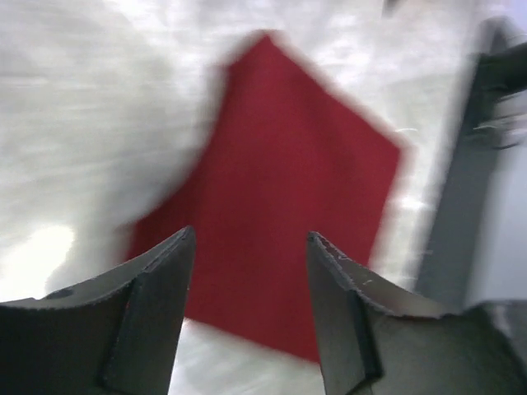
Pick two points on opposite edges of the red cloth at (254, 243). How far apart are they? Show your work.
Actual span ≈ 25.2 cm
Edges: (208, 323), (339, 101)
Apparent span = √((339 - 208)² + (323 - 101)²) = 258 px
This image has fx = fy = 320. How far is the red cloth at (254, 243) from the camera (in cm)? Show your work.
Distance from the camera = focal length × actual span / apparent span = 320 × 25.2 / 258 = 31.3 cm
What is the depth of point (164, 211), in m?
0.255
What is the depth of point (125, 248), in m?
0.242
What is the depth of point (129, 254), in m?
0.242
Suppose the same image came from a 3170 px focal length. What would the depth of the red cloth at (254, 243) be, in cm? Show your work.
Distance from the camera = focal length × actual span / apparent span = 3170 × 25.2 / 258 = 309.6 cm
